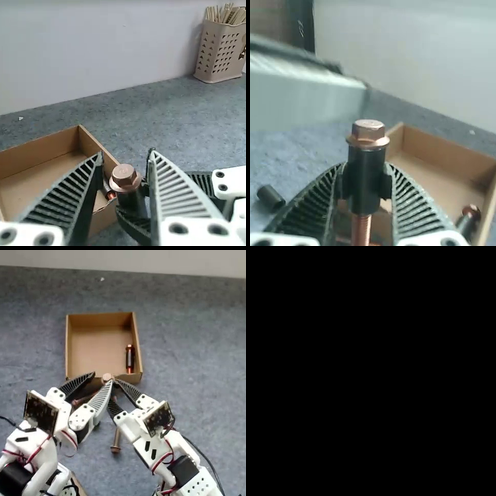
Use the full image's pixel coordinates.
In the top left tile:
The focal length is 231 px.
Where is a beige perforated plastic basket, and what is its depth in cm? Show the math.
Position in the image: (221, 56)
Opposite edges: (220, 81), (231, 25)
Apparent size = √((231 − 220)² + (81 − 25)²) = 57 px
True size ≈ 15.2 cm
Depth = focal length × true size / apparent size = 231 × 15.2 / 57 = 61.6 cm
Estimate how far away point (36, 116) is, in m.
0.485
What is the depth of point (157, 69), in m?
0.624
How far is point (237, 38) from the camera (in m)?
0.594
